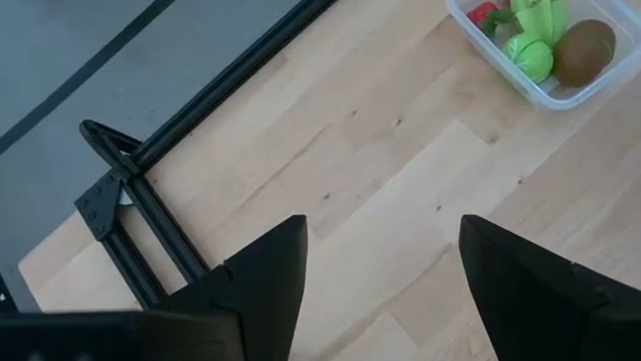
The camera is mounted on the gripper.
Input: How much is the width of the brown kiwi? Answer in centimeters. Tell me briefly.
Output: Looks like 6.4 cm.
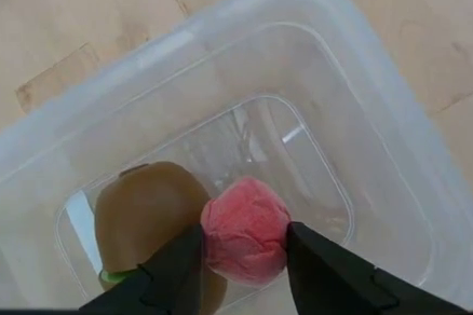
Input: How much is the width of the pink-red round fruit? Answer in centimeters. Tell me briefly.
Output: Looks like 2.4 cm.
